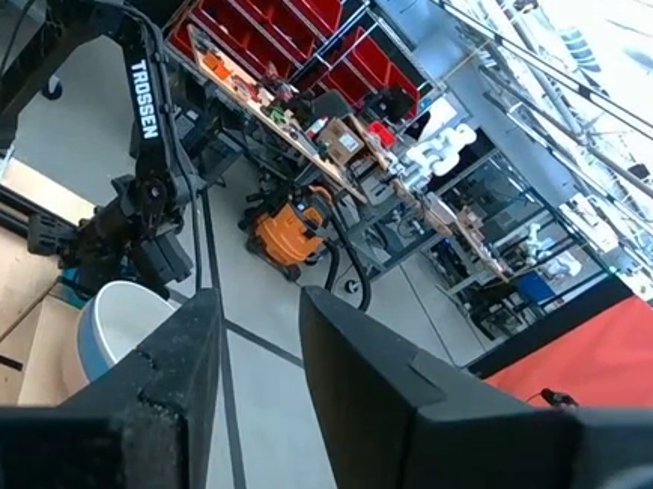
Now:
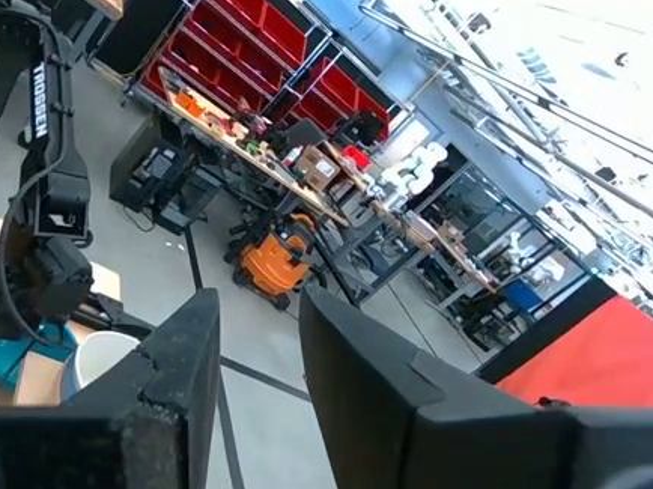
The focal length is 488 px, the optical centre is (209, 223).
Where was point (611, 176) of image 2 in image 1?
[644, 174]
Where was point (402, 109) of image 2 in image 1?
[434, 87]
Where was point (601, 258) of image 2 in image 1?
[621, 257]
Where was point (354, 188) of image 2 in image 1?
[376, 165]
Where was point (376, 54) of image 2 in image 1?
[412, 28]
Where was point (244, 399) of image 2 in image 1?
[247, 367]
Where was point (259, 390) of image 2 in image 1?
[263, 357]
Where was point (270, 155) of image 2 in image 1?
[293, 125]
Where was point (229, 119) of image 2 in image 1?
[255, 84]
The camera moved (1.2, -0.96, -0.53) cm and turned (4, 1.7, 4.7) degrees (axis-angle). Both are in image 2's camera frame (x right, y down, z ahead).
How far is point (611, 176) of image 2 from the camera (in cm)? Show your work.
In image 1: (644, 174)
Lens distortion: too large to triangulate
Depth by eye ≈ 472.6 cm
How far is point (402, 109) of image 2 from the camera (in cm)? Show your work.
In image 1: (434, 87)
Lens distortion: small
With the camera's turn undone = (434, 87) rotated by (-4, -1.7, -4.7) degrees = (403, 108)
Shift in x = 403 − 402 = 1 px, too small to triangulate
Depth by eye ≈ 555.8 cm
